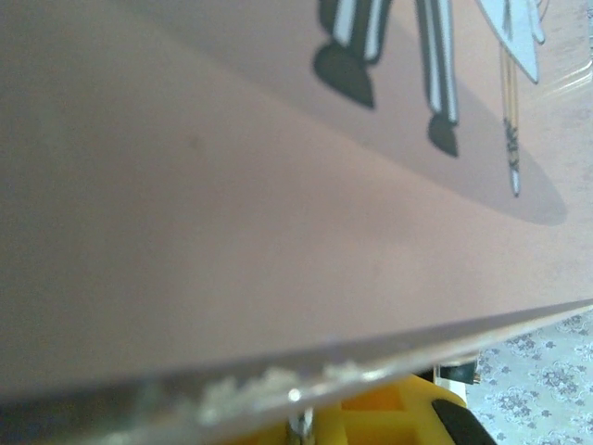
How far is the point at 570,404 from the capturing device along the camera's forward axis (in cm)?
57.4

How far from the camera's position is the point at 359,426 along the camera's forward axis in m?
0.06

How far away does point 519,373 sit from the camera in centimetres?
60.5

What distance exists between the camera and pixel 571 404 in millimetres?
573

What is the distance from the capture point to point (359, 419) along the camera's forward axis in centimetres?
5.8

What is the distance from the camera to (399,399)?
0.207 ft
